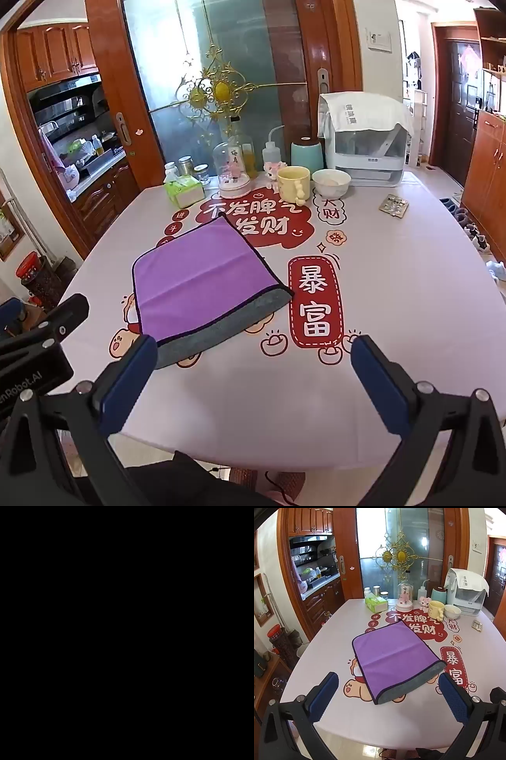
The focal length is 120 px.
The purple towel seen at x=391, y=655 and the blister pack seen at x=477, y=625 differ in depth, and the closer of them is the purple towel.
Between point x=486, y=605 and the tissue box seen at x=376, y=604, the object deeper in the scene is point x=486, y=605.
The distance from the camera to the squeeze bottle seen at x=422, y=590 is 73.0 cm.
